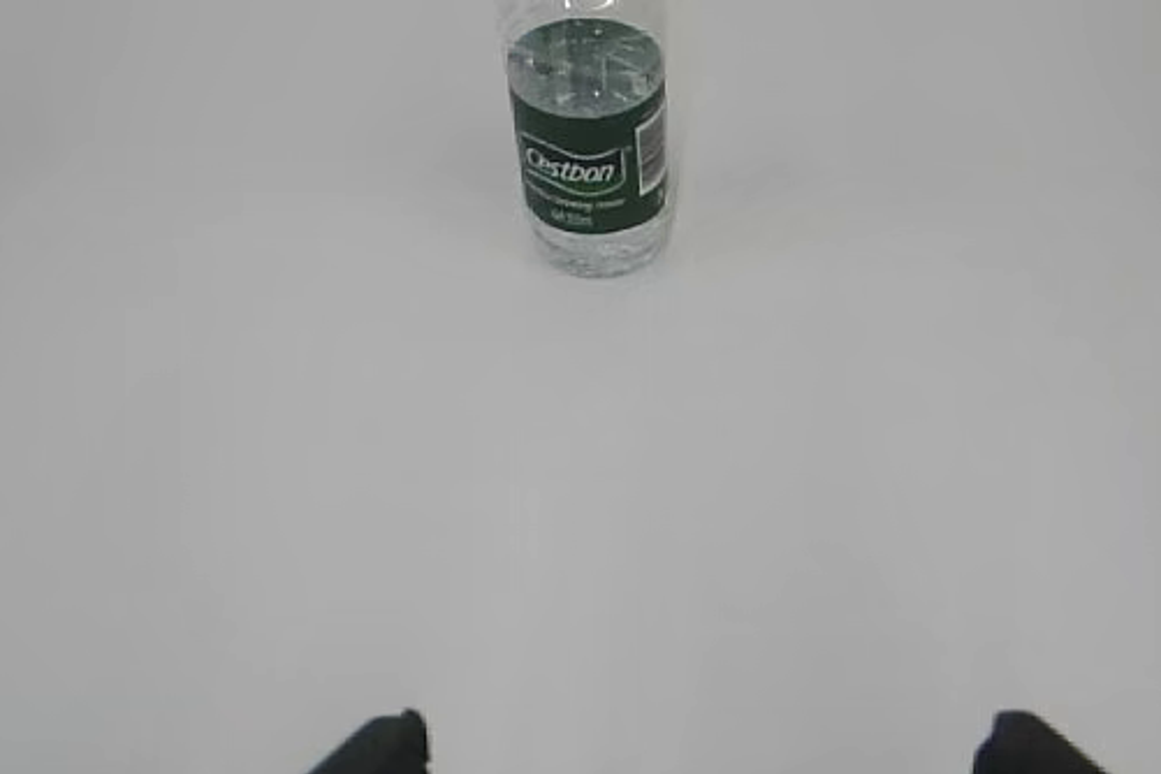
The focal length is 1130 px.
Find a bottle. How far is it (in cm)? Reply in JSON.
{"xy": [587, 63], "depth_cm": 38.5}
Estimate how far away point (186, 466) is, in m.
0.404
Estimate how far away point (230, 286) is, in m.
0.455
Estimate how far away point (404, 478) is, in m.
0.403
